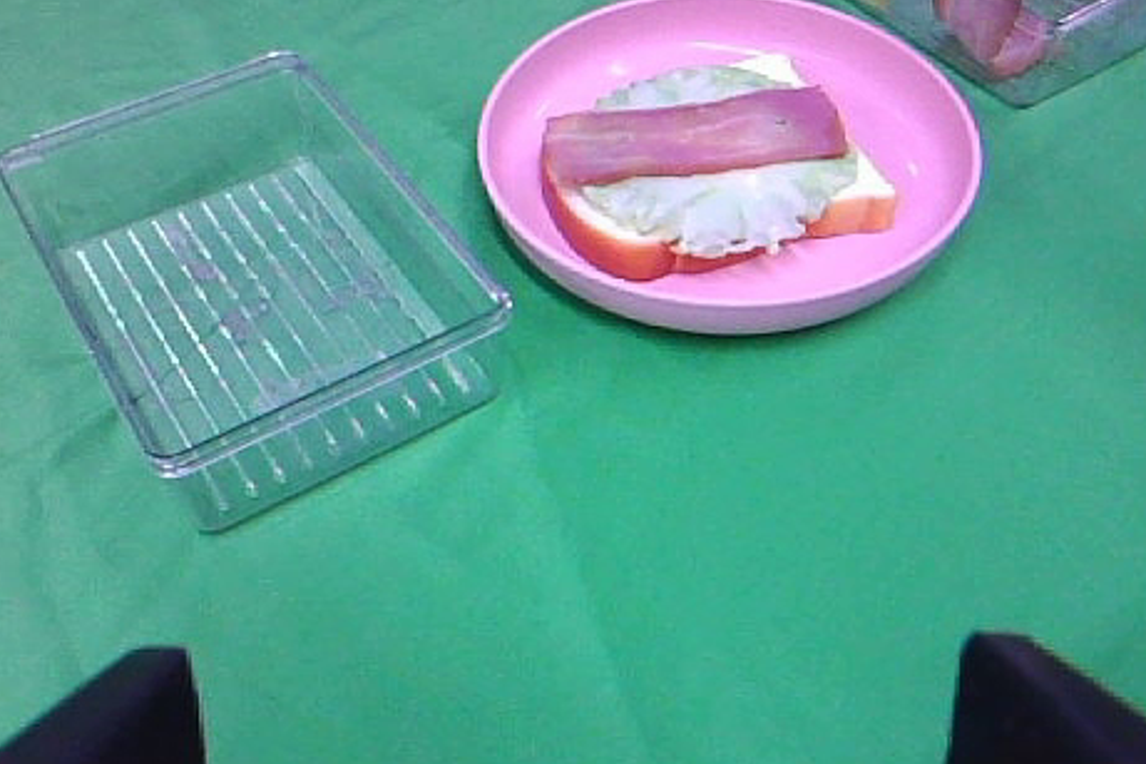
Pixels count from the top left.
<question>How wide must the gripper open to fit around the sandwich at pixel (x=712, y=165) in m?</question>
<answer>0.129 m</answer>
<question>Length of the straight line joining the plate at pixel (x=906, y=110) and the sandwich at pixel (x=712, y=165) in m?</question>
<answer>0.104 m</answer>
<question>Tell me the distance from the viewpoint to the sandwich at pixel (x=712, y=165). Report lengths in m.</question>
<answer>0.509 m</answer>
